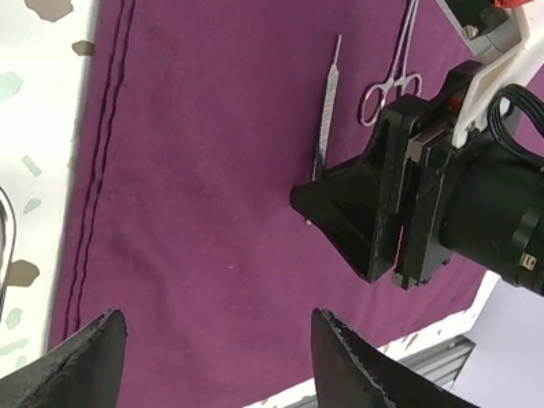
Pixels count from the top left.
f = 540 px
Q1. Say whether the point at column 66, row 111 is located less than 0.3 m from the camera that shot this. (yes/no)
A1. Yes.

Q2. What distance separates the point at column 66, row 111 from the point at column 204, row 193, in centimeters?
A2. About 8.9 cm apart.

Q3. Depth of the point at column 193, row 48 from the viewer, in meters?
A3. It's 0.235 m away.

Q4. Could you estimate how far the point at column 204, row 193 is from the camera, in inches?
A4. Approximately 11.0 in.

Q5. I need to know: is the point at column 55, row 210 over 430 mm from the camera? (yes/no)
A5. No.

